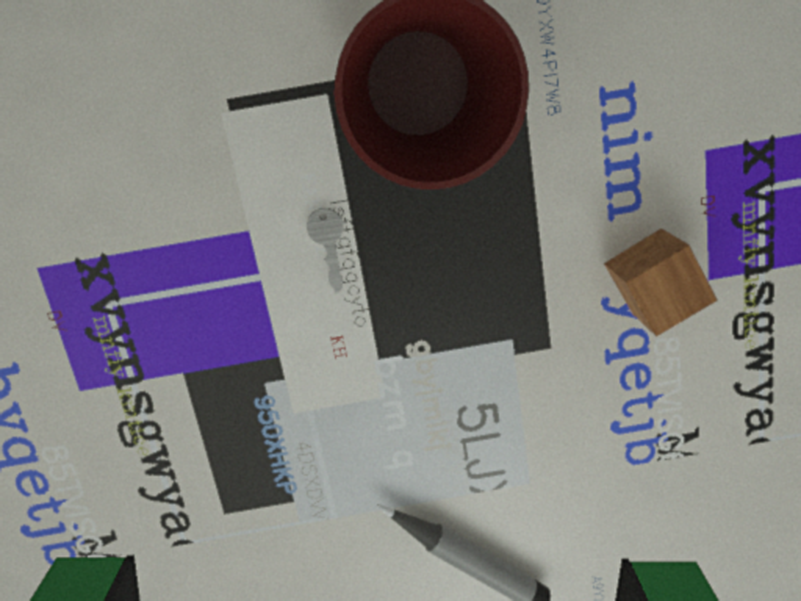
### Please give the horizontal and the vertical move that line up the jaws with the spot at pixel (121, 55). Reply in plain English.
12.7 centimetres to the left and 9.6 centimetres up.

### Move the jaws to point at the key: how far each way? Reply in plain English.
I'd say 3.0 centimetres to the left and 0.4 centimetres up.

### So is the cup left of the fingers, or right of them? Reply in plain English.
The cup? right.

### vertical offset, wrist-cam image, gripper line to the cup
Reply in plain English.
Estimate: 8.0 centimetres up.

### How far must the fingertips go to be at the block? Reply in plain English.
The gap is 26.7 centimetres.

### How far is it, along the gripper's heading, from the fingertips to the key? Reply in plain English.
25.4 centimetres from the fingertips.

